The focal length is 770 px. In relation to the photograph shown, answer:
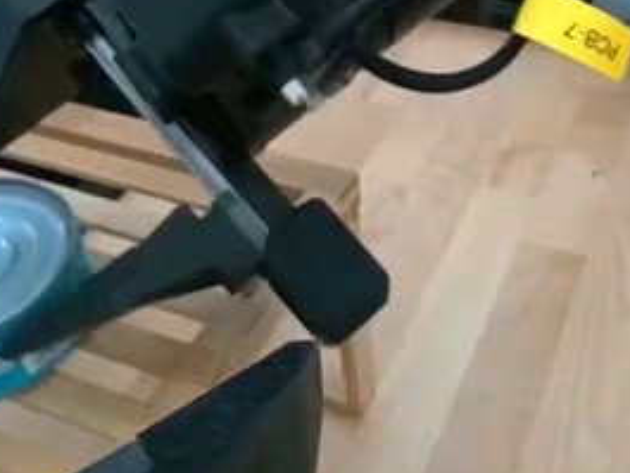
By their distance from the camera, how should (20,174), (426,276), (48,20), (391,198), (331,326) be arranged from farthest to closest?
(391,198) > (426,276) > (20,174) > (48,20) > (331,326)

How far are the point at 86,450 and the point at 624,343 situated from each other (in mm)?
336

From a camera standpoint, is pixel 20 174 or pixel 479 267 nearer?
pixel 20 174

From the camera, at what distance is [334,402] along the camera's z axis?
0.46 meters

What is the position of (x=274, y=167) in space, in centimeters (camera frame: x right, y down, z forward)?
(-1.7, -3.1, 35.2)

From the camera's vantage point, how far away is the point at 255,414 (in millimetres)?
82

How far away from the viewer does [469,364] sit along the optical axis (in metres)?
0.46

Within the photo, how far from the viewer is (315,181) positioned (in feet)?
1.12

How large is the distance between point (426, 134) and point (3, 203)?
0.40 metres

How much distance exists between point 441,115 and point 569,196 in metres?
0.14

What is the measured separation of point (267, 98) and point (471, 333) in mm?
289

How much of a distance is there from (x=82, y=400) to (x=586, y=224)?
39.2 centimetres

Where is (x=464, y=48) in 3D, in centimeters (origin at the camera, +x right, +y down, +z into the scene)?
(14.5, -18.0, 73.0)

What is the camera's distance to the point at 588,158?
0.60 m

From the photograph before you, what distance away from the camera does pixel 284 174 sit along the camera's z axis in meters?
0.35

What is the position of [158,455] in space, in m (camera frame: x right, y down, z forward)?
(-0.014, 0.020, 0.074)

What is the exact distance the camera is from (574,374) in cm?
45.0

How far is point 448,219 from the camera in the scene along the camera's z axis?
56.3 cm

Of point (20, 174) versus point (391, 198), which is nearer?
point (20, 174)

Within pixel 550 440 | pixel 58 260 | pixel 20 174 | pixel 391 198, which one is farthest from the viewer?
pixel 391 198

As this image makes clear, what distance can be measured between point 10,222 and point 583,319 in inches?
13.51

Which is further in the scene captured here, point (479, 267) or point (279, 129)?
point (479, 267)

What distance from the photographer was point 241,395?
0.09 metres
